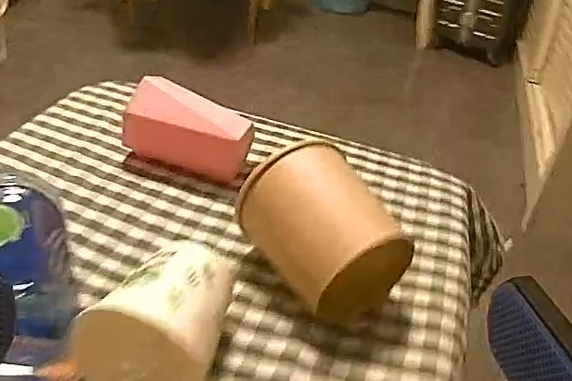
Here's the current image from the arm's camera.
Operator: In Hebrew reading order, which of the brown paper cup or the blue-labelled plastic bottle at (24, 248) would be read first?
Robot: the brown paper cup
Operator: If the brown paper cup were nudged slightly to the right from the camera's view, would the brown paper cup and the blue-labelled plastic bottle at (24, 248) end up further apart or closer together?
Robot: further apart
